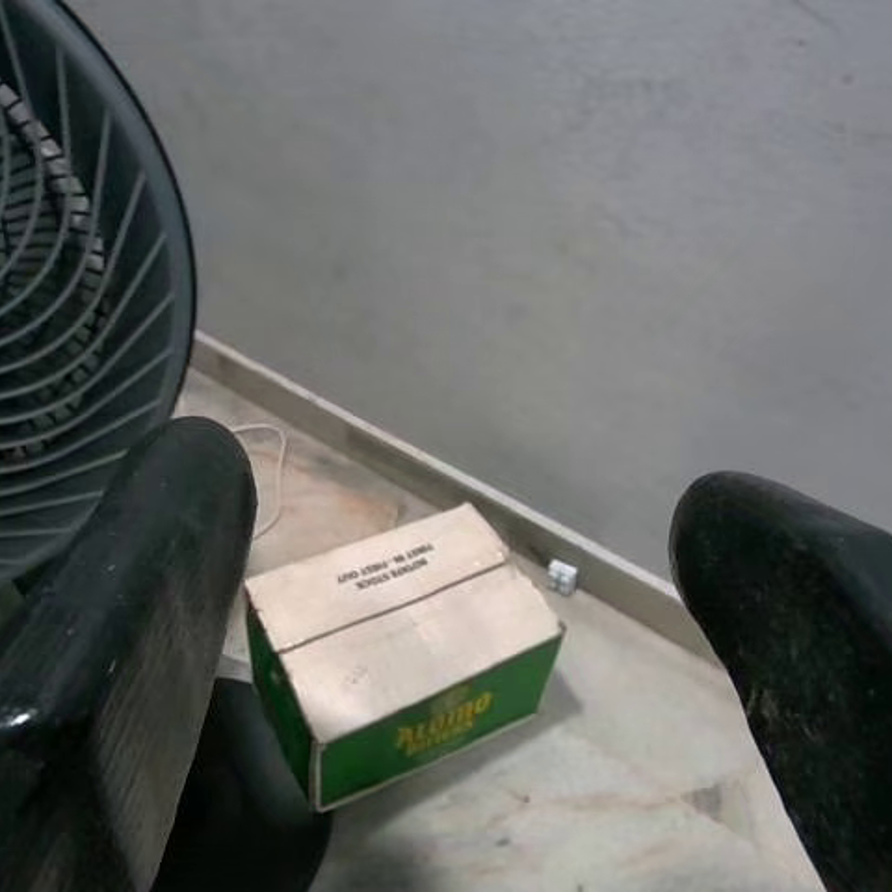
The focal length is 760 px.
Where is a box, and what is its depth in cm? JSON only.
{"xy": [402, 645], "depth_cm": 73.6}
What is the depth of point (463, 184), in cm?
75.3
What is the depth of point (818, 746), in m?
0.071
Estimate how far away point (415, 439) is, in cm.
101.4
